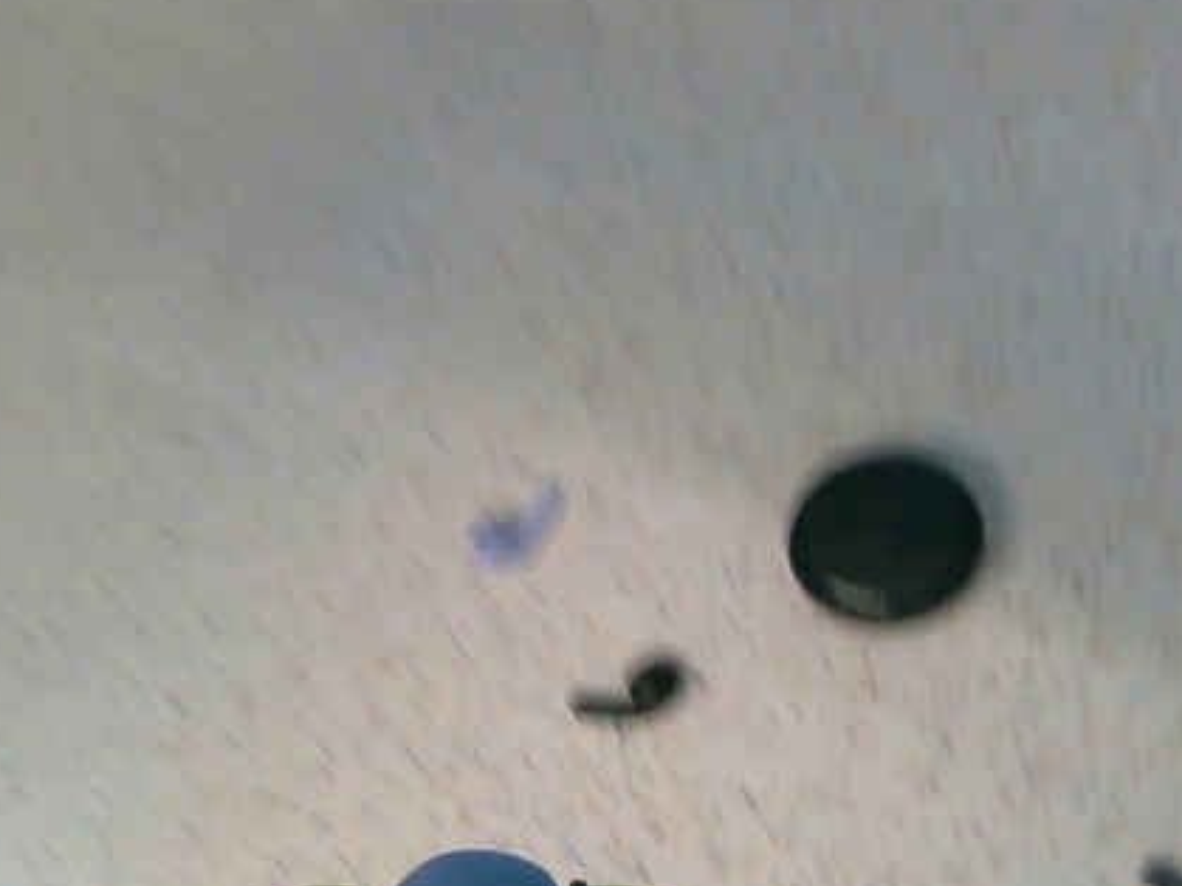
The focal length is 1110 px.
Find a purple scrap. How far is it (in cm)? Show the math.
Position in the image: (514, 523)
Endpoints: (474, 555), (563, 507)
Size in pixels = √((563 − 474)² + (555 − 507)²) = 101 px
Physical size ≈ 3.2 cm
Distance from the camera = focal length × physical size / size in pixels = 1110 × 3.2 / 101 = 35.2 cm
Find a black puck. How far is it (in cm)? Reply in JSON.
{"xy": [884, 537], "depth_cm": 28.3}
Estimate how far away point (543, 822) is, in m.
0.312
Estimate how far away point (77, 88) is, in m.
0.531
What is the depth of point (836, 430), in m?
0.319
